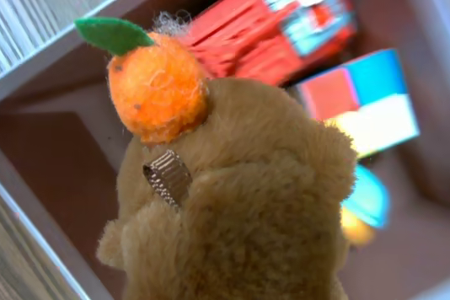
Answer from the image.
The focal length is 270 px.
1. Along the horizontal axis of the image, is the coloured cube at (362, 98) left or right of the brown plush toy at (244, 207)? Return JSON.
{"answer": "right"}
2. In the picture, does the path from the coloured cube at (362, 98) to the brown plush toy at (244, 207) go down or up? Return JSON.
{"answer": "down"}
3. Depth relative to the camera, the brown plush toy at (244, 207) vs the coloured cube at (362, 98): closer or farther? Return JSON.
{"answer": "closer"}
